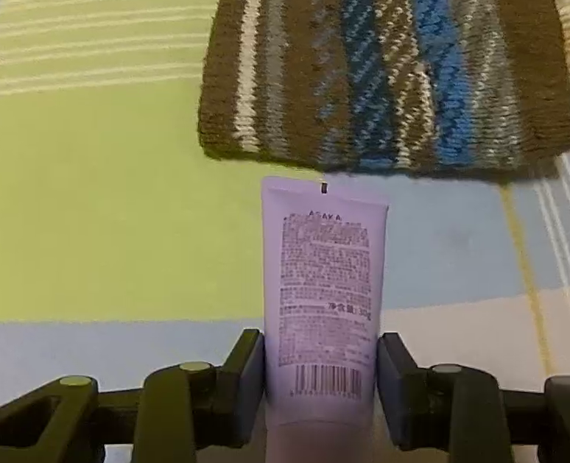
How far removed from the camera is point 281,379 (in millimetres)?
145

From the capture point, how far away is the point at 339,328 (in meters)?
0.152

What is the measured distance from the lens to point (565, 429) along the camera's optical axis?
0.074m

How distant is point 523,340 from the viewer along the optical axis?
0.593ft

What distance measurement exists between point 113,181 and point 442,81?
125 mm

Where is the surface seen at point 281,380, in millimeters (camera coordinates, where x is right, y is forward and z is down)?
(-1, 145, 40)

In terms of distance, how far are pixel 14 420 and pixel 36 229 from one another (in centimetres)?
12.0

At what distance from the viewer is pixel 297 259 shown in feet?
0.535

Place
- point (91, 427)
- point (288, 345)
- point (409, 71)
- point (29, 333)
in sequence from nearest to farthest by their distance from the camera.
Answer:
point (91, 427) < point (288, 345) < point (29, 333) < point (409, 71)

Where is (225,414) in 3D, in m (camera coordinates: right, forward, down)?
(-0.012, 0.101, 0.035)

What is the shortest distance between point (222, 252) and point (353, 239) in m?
0.047

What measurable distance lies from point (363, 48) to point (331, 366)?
0.123 m

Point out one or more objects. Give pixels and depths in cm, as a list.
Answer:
- lilac tube [326,289]: 15.8 cm

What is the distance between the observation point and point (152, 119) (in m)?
0.205

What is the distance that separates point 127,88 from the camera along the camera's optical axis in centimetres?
21.0

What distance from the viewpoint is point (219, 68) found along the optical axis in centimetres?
19.7

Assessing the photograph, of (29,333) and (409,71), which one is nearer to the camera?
(29,333)

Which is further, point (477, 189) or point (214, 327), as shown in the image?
point (477, 189)
